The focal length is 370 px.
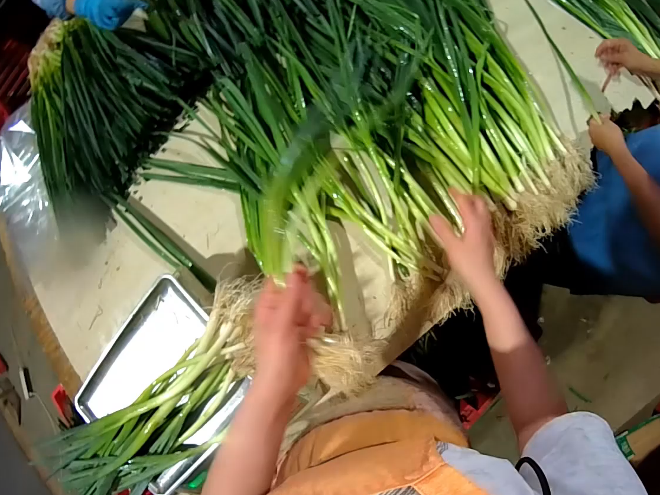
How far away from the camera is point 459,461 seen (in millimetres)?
246

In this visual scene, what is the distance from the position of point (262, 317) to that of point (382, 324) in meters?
0.339

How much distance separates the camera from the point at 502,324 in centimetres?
40.8

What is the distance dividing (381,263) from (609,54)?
27.29 inches

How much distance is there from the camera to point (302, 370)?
13.40 inches

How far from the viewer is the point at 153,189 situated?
676 millimetres

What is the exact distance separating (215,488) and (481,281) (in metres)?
0.398

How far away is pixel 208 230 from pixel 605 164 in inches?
34.92

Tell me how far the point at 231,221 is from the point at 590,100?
2.673ft

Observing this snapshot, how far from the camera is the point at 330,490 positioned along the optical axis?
0.236 meters

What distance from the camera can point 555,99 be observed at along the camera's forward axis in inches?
25.19

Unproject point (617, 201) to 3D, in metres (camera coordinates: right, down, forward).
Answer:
(0.624, -0.120, 0.617)

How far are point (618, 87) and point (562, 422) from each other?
0.831 meters

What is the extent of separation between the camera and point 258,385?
1.054 ft

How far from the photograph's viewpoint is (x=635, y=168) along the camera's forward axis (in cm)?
45.3

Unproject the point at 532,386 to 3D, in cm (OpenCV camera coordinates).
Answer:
(23.5, 16.0, 35.5)

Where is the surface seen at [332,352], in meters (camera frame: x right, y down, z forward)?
(0.001, 0.100, 0.340)

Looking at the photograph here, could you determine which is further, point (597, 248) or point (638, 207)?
point (597, 248)

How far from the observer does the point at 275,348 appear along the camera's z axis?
0.316 meters
